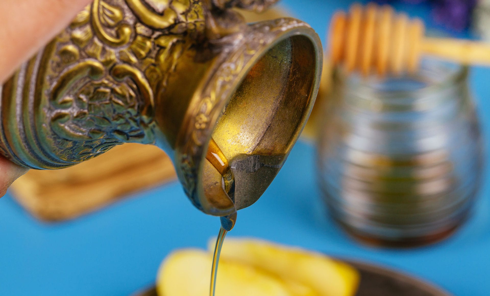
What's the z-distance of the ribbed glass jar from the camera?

Around 40.6 centimetres

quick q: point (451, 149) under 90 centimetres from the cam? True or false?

True

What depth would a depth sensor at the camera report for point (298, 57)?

Around 27.2 centimetres

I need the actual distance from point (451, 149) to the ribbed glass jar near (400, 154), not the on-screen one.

Around 2.4 centimetres

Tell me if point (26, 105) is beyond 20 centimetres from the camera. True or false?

True

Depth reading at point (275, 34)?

Around 25.0 centimetres

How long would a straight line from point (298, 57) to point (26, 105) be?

Around 8.4 centimetres

